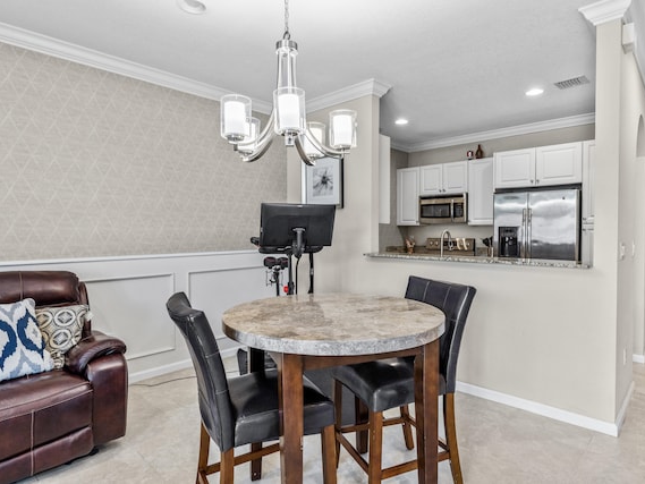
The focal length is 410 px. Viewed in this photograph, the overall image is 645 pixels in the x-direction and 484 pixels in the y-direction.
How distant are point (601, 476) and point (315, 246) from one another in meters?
2.02

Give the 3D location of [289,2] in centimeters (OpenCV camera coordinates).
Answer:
(-19, -136, 232)

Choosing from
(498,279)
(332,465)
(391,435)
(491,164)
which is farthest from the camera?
(491,164)

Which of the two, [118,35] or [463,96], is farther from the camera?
[463,96]

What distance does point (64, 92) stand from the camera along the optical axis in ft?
9.54

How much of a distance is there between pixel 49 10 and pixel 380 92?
2.43m

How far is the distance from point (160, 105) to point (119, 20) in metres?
0.91

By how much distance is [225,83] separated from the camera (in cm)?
358

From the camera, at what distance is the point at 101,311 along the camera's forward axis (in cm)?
305

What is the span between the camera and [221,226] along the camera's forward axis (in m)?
3.84

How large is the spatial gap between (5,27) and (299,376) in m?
2.91

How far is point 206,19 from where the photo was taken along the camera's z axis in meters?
2.51

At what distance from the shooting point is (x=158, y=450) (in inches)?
87.9

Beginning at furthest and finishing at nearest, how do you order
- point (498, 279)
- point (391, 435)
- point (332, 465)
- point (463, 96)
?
point (463, 96) > point (498, 279) > point (391, 435) > point (332, 465)

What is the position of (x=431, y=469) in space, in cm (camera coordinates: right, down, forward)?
(43, 90, 161)

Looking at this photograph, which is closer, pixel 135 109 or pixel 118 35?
pixel 118 35

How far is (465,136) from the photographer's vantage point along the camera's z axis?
17.8 ft

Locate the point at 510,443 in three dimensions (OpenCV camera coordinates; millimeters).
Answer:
(1053, 1129, 2281)

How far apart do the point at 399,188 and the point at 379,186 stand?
2.33 m

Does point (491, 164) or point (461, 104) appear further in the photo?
point (491, 164)

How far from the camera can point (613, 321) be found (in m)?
2.34

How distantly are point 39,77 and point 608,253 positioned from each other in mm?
3793

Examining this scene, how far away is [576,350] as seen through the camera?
2499 millimetres
